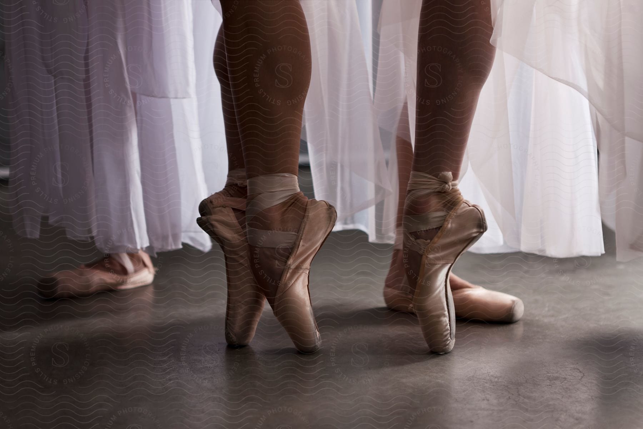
the pink satin pointe shoe at 438,253 distance to camera = 122 centimeters.
the pointe shoe at 298,257 max extent = 26 centimeters.
distance between the pointe shoe at 298,257 and the pink satin pointe shoe at 438,253 = 21 centimeters.
